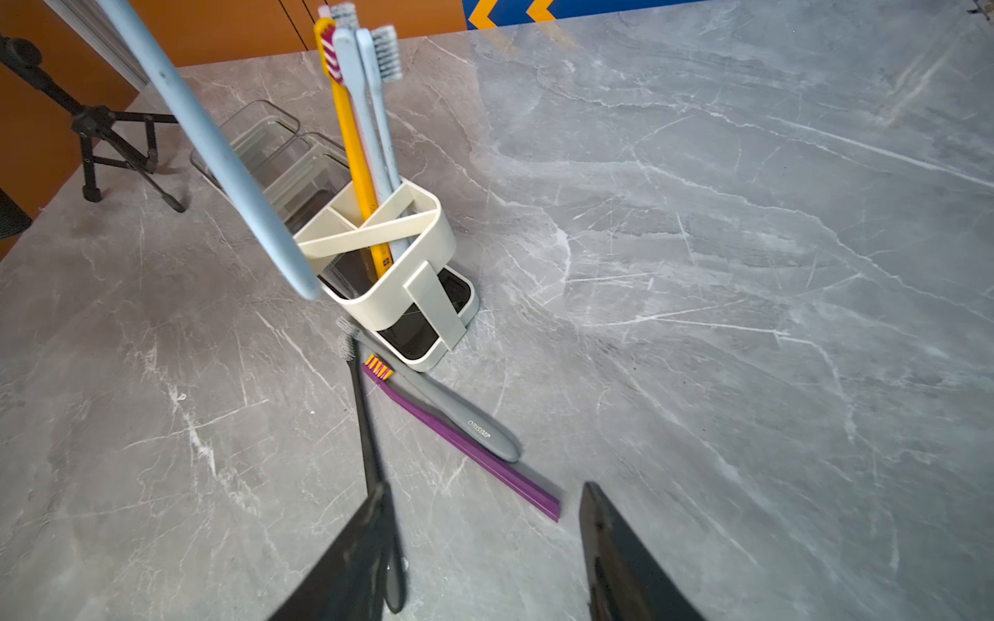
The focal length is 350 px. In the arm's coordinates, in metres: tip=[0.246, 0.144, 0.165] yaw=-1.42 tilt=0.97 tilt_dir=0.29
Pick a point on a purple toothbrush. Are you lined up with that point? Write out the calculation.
Purple toothbrush: at (516, 482)
Spot straight below the gripper: (533, 502)
Offset right in the picture ≈ -0.010 m
Offset up in the picture ≈ 0.012 m
Picture right, in the arm's axes = (cos(yaw), sin(yaw)) = (cos(-1.42), sin(-1.42)) = (0.150, -0.989)
Picture up, in the arm's axes = (-sin(yaw), cos(yaw)) = (0.989, 0.150)
Move = offset right × picture right + offset up × picture up = -0.010 × (0.150, -0.989) + 0.012 × (0.989, 0.150) = (0.010, 0.012) m
New position = tip + move = (0.246, 0.144) + (0.010, 0.012) = (0.256, 0.156) m
Length of the move = √(0.010² + 0.012²) = 0.016 m
Lined up (within 0.02 m)? 0.016 < 0.02, so yes
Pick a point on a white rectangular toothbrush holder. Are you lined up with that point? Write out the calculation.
White rectangular toothbrush holder: at (387, 300)
Spot straight below the gripper: (533, 502)
Offset right in the picture ≈ -0.071 m
Offset up in the picture ≈ 0.095 m
Picture right, in the arm's axes = (cos(yaw), sin(yaw)) = (cos(-1.42), sin(-1.42)) = (0.150, -0.989)
Picture up, in the arm's axes = (-sin(yaw), cos(yaw)) = (0.989, 0.150)
Move = offset right × picture right + offset up × picture up = -0.071 × (0.150, -0.989) + 0.095 × (0.989, 0.150) = (0.083, 0.084) m
New position = tip + move = (0.246, 0.144) + (0.083, 0.084) = (0.329, 0.228) m
Length of the move = √(0.083² + 0.084²) = 0.118 m
Lined up (within 0.02 m)? 0.118 ≥ 0.02, so no
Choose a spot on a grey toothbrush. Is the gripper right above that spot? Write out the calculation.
Grey toothbrush: at (479, 430)
Spot straight below the gripper: (533, 502)
Offset right in the picture ≈ -0.037 m
Offset up in the picture ≈ 0.043 m
Picture right, in the arm's axes = (cos(yaw), sin(yaw)) = (cos(-1.42), sin(-1.42)) = (0.150, -0.989)
Picture up, in the arm's axes = (-sin(yaw), cos(yaw)) = (0.989, 0.150)
Move = offset right × picture right + offset up × picture up = -0.037 × (0.150, -0.989) + 0.043 × (0.989, 0.150) = (0.037, 0.043) m
New position = tip + move = (0.246, 0.144) + (0.037, 0.043) = (0.283, 0.187) m
Length of the move = √(0.037² + 0.043²) = 0.057 m
Lined up (within 0.02 m)? 0.057 ≥ 0.02, so no
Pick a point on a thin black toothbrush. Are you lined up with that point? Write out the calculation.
Thin black toothbrush: at (363, 419)
Spot straight below the gripper: (533, 502)
Offset right in the picture ≈ -0.129 m
Offset up in the picture ≈ 0.052 m
Picture right, in the arm's axes = (cos(yaw), sin(yaw)) = (cos(-1.42), sin(-1.42)) = (0.150, -0.989)
Picture up, in the arm's axes = (-sin(yaw), cos(yaw)) = (0.989, 0.150)
Move = offset right × picture right + offset up × picture up = -0.129 × (0.150, -0.989) + 0.052 × (0.989, 0.150) = (0.032, 0.135) m
New position = tip + move = (0.246, 0.144) + (0.032, 0.135) = (0.278, 0.279) m
Length of the move = √(0.032² + 0.135²) = 0.139 m
Lined up (within 0.02 m)? 0.139 ≥ 0.02, so no
